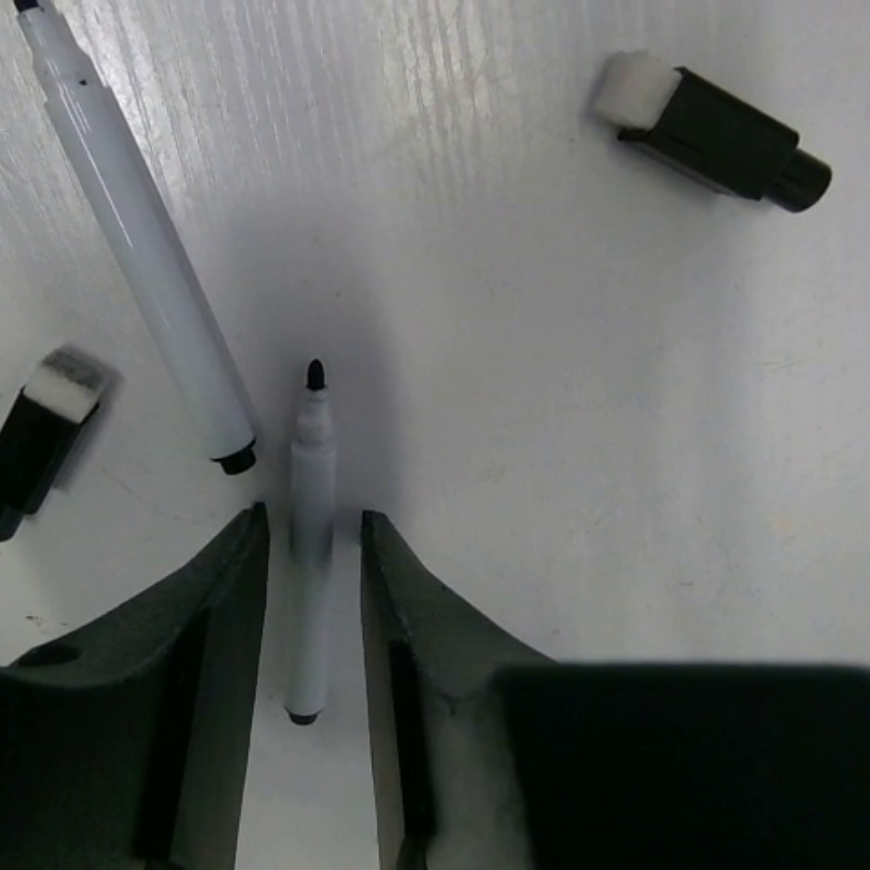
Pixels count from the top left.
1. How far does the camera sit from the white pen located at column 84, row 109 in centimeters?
11.4 cm
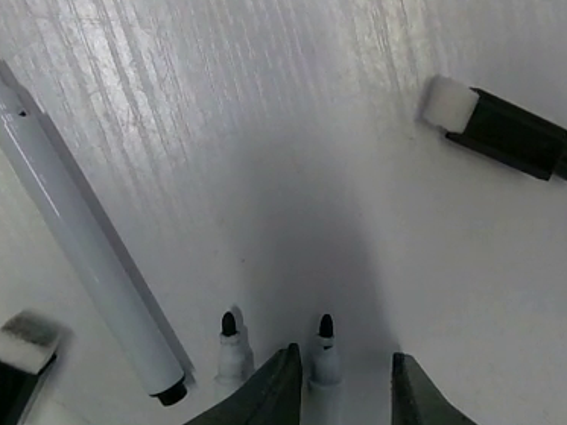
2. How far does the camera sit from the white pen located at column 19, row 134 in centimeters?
11.9 cm
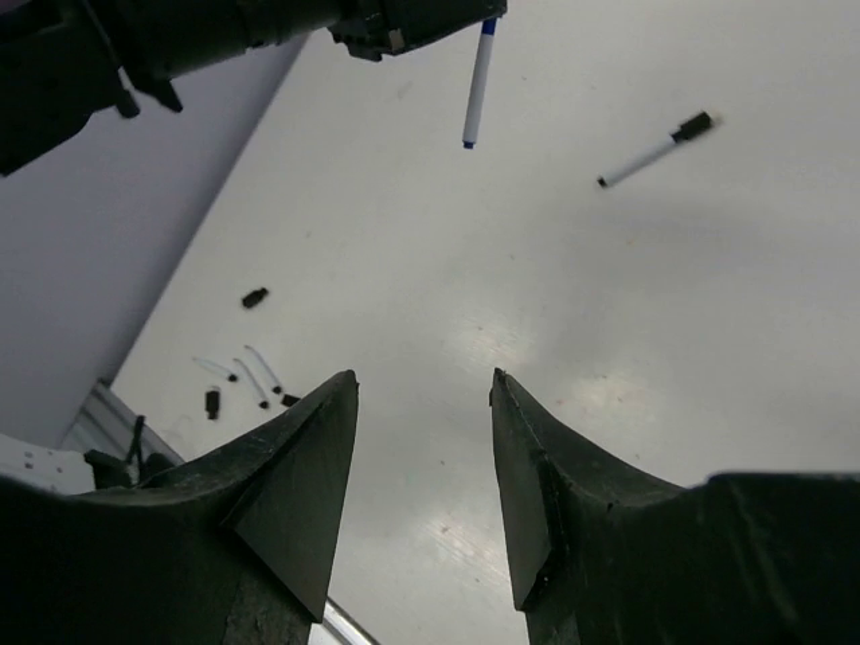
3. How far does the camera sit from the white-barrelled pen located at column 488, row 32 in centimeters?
32.8 cm
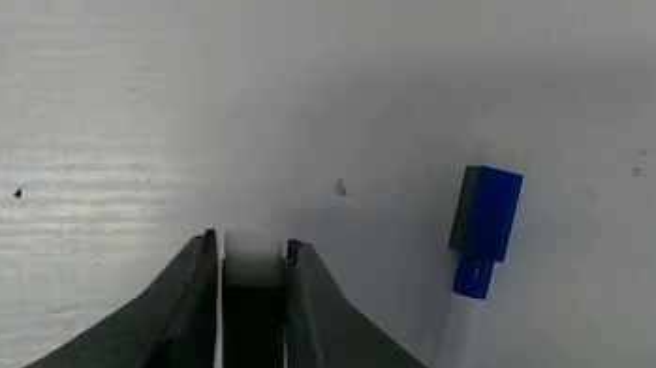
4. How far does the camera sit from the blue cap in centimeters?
18.3 cm
